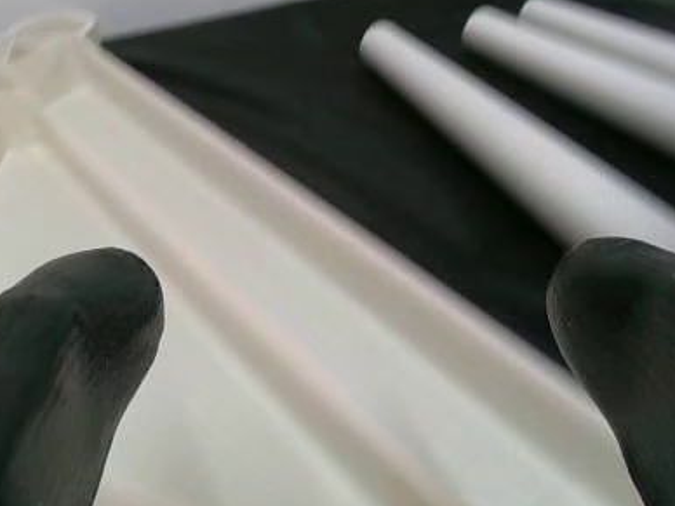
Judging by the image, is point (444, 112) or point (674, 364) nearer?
point (674, 364)

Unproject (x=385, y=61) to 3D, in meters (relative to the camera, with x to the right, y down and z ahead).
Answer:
(0.029, -0.115, 0.423)

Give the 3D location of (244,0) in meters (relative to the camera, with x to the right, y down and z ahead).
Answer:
(-0.068, -0.186, 0.514)

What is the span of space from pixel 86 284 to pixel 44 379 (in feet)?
0.065

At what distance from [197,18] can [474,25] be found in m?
0.195

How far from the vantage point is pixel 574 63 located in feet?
1.317

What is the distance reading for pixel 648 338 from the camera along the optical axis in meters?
0.082

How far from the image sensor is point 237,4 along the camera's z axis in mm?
513

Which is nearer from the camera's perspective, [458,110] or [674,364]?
[674,364]

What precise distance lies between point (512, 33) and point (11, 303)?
42.6cm

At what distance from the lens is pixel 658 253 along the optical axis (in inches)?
3.57

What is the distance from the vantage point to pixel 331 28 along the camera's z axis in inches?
19.86

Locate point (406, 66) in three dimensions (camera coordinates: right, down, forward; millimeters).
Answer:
(39, -105, 400)

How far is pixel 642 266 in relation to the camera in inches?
3.43

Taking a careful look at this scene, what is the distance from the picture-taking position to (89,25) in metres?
0.461

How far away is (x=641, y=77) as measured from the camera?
36.9 cm

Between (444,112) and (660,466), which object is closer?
(660,466)

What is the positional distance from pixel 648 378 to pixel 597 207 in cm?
18.6

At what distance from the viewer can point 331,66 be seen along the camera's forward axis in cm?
45.6

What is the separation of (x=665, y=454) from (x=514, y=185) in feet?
0.755

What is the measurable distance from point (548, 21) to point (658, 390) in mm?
451
